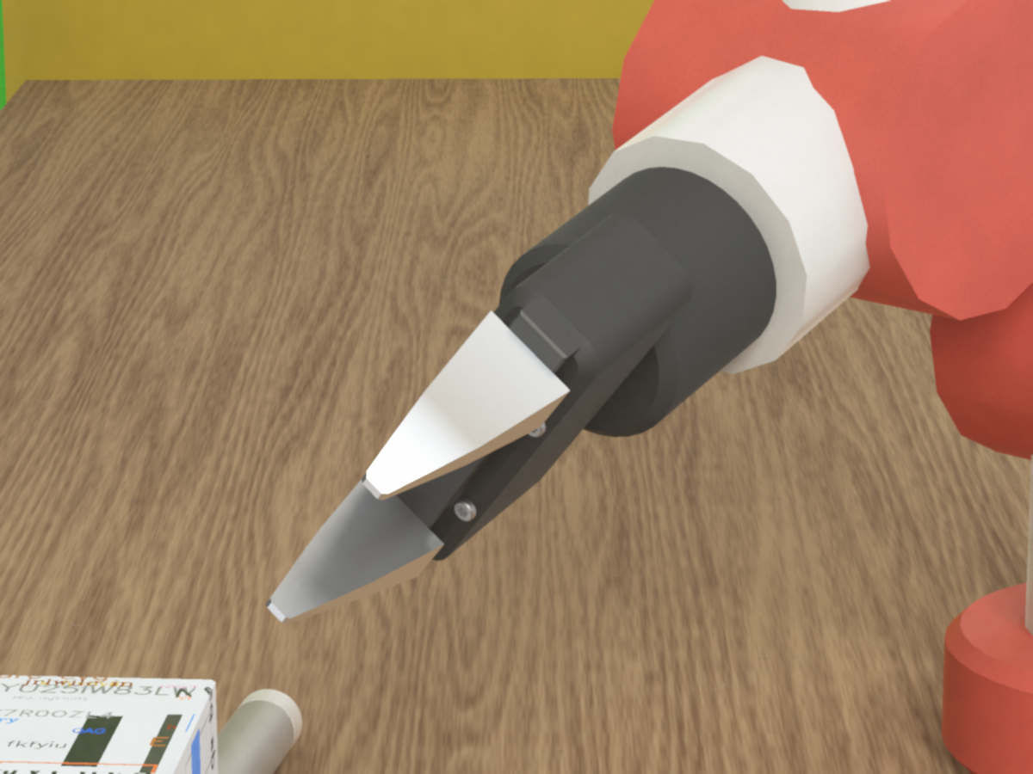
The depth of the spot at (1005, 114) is 31.8 inches.
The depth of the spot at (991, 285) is 32.1 inches.
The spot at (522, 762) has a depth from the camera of 35.9 inches.
